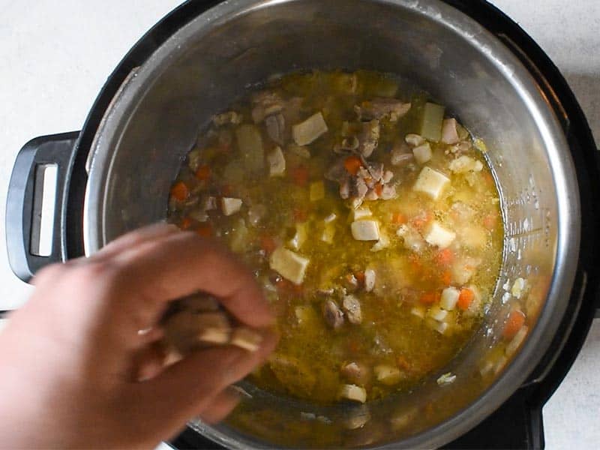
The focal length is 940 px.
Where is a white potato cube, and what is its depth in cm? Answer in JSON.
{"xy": [289, 265], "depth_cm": 57.1}
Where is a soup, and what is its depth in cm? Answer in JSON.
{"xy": [351, 228], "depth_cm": 57.7}
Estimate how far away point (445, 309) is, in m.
0.569
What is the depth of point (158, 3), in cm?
59.3
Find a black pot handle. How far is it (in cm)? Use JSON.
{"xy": [33, 202], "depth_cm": 52.1}
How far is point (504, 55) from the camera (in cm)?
49.1
